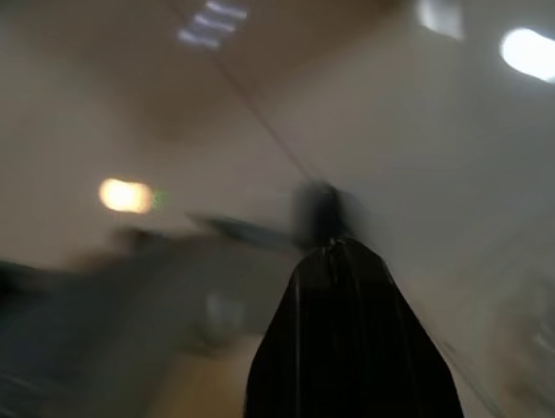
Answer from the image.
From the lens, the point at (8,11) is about 85.2 centimeters away.
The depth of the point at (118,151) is 82.3 centimeters.
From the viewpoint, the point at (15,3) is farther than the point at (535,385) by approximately 19.9 centimeters.
